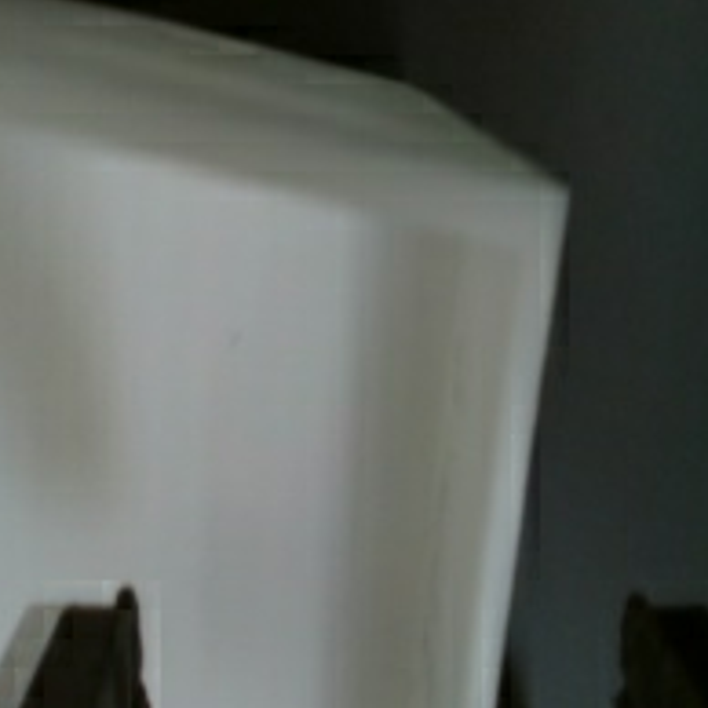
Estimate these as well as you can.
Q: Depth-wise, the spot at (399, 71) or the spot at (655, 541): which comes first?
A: The spot at (399, 71)
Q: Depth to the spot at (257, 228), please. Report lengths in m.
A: Roughly 0.188 m
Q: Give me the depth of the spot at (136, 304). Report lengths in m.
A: Roughly 0.190 m
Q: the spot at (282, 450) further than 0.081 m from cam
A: Yes
